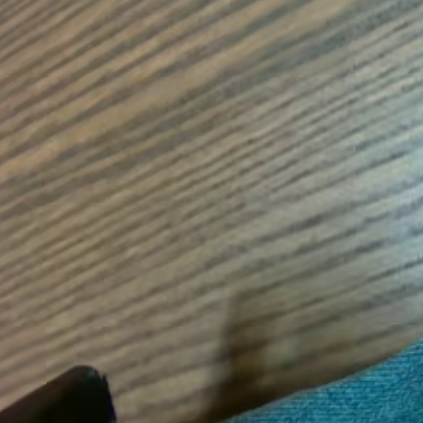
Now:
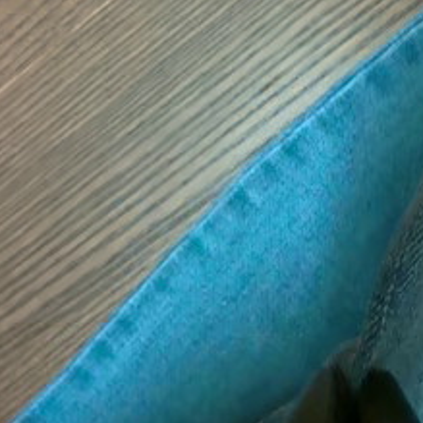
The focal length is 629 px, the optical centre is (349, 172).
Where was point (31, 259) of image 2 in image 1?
[65, 69]
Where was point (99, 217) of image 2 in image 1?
[185, 12]
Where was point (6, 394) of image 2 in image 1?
out of view
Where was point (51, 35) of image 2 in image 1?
out of view
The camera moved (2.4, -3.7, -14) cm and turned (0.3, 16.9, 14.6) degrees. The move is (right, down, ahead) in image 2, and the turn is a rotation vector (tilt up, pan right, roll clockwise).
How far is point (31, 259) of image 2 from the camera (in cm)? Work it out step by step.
Same point in image 1: (65, 69)
Lens distortion: small
With the camera's turn undone = (65, 69) rotated by (-0.3, -16.9, -14.6) degrees = (-222, 169)
Disparity in x = -222 - 31 = -253 px
Pixels from centre = -222 - 349 = -571 px
Depth = (focal length * move right - pixels from centre * move ahead) / disparity = (629 * 2.4 - (-571) * (-14)) / (-253) = (1509.6 - 7994) / (-253) = -6484.4 / (-253) = 25.6 cm
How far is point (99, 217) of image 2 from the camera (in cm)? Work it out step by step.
Same point in image 1: (185, 12)
Lens distortion: small
With the camera's turn undone = (185, 12) rotated by (-0.3, -16.9, -14.6) degrees = (-77, 72)
Disparity in x = -77 - 99 = -176 px
Pixels from centre = -77 - 349 = -426 px
Depth = (focal length * move right - pixels from centre * move ahead) / disparity = (629 * 2.4 - (-426) * (-14)) / (-176) = (1509.6 - 5964) / (-176) = -4454.4 / (-176) = 25.3 cm
